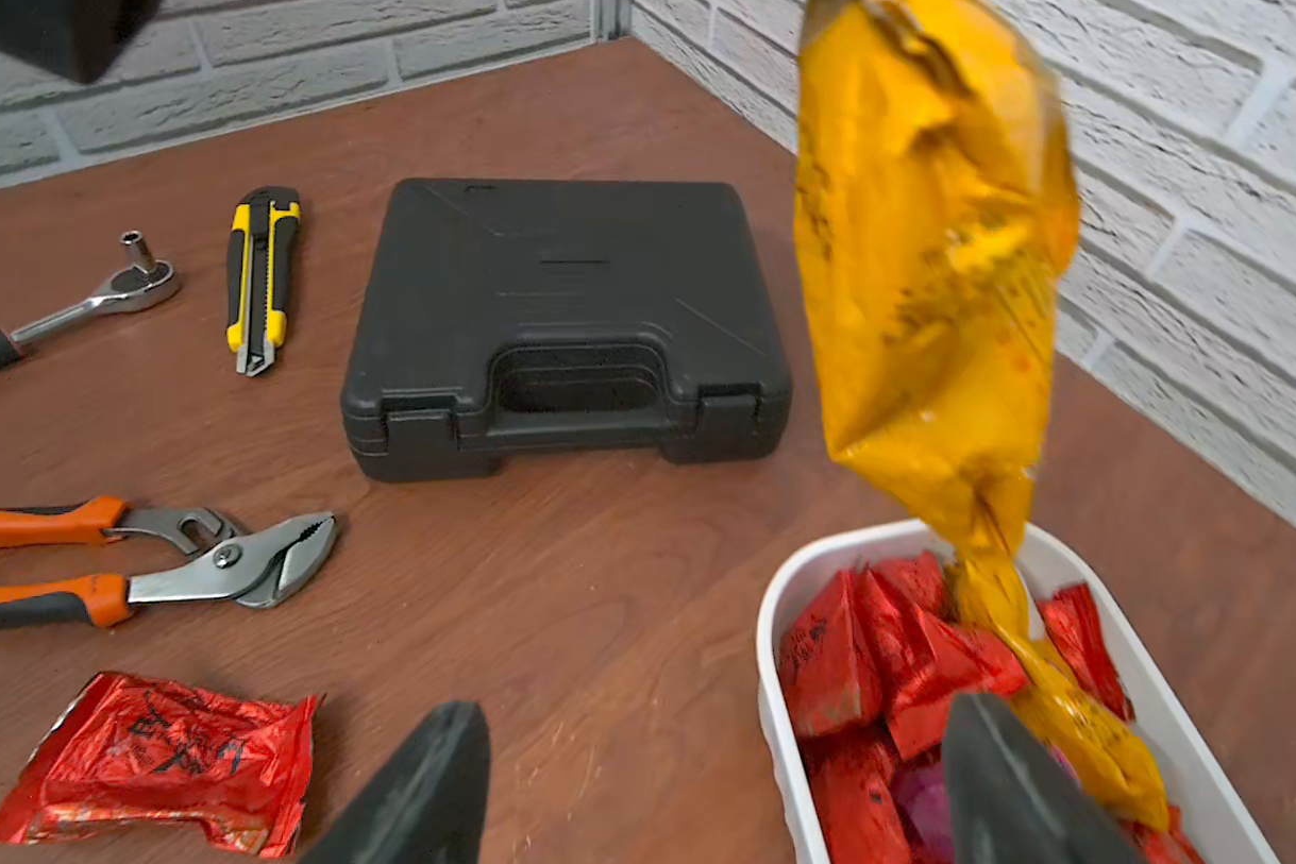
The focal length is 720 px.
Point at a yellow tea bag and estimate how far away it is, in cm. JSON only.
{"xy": [933, 237], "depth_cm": 9.8}
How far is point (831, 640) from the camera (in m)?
0.28
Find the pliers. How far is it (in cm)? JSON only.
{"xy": [105, 599], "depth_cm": 31.1}
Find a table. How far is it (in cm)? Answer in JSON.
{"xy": [618, 591], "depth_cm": 35.8}
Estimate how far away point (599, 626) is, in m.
0.34
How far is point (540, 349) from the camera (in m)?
0.38
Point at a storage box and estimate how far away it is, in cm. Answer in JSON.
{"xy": [772, 625], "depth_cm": 29.6}
